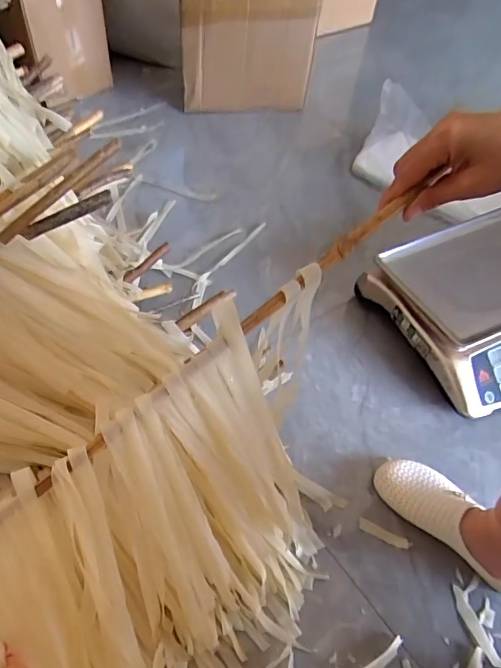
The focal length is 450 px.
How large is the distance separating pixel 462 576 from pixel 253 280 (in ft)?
2.180

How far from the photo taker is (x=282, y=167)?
128.4 centimetres

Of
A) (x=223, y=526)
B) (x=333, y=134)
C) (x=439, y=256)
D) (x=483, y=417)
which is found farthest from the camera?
(x=333, y=134)

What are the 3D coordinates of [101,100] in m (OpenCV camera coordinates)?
(-0.452, -0.653, 1.445)

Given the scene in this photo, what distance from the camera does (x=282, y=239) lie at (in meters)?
1.092

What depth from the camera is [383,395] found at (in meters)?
0.828

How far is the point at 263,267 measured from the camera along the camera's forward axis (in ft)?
3.414

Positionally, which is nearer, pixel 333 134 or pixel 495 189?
pixel 495 189

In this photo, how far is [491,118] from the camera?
1.402 feet

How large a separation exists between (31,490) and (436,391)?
710 mm

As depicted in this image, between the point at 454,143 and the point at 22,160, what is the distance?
1.808 feet

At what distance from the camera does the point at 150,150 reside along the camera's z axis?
1.313m

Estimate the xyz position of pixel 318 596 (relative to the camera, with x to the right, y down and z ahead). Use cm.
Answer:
(9.6, 37.5, 60.0)

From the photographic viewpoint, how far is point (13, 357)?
21.23 inches

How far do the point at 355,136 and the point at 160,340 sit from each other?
1.120m

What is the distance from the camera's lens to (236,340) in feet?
1.419

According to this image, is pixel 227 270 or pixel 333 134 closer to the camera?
pixel 227 270

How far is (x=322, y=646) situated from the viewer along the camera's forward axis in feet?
1.814

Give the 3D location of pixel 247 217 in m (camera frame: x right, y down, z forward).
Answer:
(-0.020, -0.247, 1.134)

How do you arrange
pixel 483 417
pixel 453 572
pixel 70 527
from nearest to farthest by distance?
pixel 70 527
pixel 453 572
pixel 483 417

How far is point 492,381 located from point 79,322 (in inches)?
26.30

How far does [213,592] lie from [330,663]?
7.71 inches
